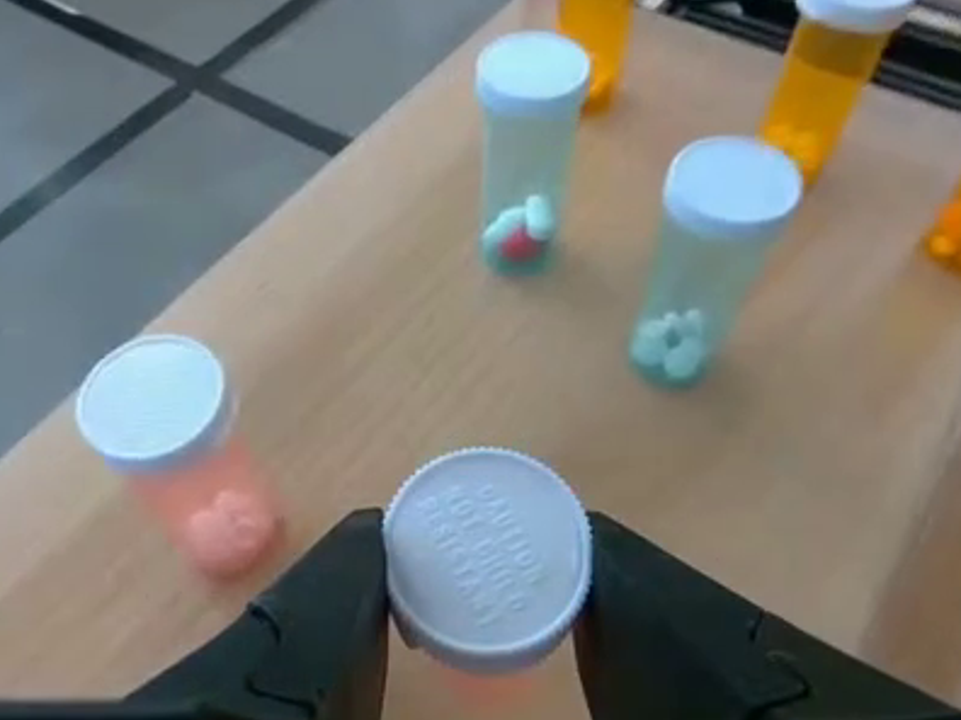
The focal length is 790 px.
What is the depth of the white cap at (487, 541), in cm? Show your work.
Physical size ≈ 2.7 cm
Opposite edges: (487, 449), (487, 672)
Size in the image = 672 - 449 = 223 px
Depth = focal length * physical size / size in the image = 790 * 2.7 / 223 = 9.6 cm
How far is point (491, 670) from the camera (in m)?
0.09
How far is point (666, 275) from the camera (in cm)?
18.0
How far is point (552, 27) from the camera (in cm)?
29.0
